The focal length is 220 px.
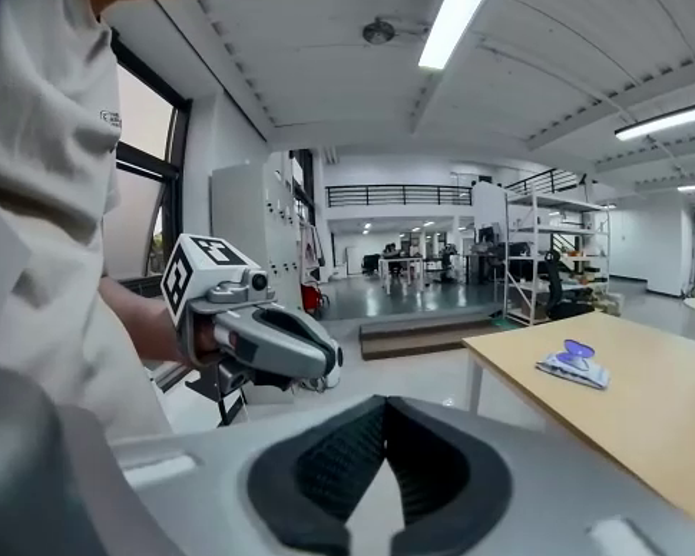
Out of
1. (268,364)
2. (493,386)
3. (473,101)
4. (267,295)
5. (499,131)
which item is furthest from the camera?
(499,131)

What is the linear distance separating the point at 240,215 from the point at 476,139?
3.21 meters

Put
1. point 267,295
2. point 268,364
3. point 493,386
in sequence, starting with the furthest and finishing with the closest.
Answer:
point 493,386 > point 267,295 > point 268,364

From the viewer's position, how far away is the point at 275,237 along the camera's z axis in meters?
1.74

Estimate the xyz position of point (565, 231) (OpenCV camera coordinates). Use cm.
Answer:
(318.0, -76.4, 220.4)

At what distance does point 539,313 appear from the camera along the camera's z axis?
2227 millimetres

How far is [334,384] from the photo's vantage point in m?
1.85

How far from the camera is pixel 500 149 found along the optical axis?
2.57 meters

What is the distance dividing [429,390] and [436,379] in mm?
195

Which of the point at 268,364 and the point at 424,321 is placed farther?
the point at 424,321

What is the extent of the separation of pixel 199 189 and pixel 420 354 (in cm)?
265.1

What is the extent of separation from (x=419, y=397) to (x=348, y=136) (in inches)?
123.00

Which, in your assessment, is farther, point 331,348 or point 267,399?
point 267,399

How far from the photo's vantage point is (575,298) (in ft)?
5.56

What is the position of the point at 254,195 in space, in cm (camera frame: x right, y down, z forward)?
(-68.1, -59.1, 150.1)

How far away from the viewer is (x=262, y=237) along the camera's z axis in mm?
1532

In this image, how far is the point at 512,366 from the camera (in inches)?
21.61

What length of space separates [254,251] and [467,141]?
311.8cm

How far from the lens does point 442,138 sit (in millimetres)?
2541

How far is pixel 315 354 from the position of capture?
165 mm

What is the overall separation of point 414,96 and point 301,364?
9.579 ft

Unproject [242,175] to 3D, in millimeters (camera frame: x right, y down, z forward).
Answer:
(-782, -746, 1485)

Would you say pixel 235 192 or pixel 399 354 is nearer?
pixel 235 192
